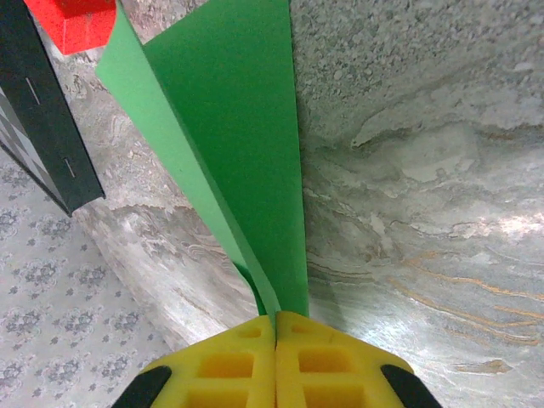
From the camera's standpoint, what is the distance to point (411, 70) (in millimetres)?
90

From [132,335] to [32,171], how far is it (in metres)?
0.424

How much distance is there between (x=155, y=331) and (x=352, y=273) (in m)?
0.642

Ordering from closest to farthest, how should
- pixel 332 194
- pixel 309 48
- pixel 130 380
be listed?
pixel 309 48 → pixel 332 194 → pixel 130 380

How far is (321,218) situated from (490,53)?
87mm

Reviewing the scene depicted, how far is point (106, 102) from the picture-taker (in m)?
0.236

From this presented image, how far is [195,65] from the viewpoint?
118mm

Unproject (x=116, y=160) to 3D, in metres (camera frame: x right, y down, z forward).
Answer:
(-0.137, -0.039, 0.288)

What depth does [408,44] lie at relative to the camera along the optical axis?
0.087 meters

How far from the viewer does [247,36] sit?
0.110m

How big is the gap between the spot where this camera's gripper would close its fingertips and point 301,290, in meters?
0.057

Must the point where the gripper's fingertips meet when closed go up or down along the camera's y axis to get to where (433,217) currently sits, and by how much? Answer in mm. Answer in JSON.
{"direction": "up", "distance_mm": 31}

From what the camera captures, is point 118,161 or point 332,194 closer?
point 332,194

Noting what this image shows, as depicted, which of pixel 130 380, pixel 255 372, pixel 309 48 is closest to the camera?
pixel 255 372

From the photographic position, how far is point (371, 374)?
60 mm

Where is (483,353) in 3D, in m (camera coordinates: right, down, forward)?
(0.081, 0.057, 0.126)

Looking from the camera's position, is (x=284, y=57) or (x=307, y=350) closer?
(x=307, y=350)

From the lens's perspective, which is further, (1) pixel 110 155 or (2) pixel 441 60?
(1) pixel 110 155

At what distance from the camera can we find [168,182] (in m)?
0.238

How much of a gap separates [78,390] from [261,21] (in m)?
0.727

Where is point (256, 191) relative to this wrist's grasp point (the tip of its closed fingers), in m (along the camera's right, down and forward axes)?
(-0.008, -0.040, 0.040)

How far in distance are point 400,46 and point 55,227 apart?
69.5 centimetres

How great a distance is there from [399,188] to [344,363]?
0.211ft

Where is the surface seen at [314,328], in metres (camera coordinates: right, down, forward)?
(0.010, 0.030, 0.080)

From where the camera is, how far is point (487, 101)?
82mm

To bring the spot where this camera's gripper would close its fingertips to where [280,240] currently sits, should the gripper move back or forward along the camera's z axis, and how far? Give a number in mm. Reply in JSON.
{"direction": "forward", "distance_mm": 48}

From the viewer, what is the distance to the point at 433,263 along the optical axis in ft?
0.392
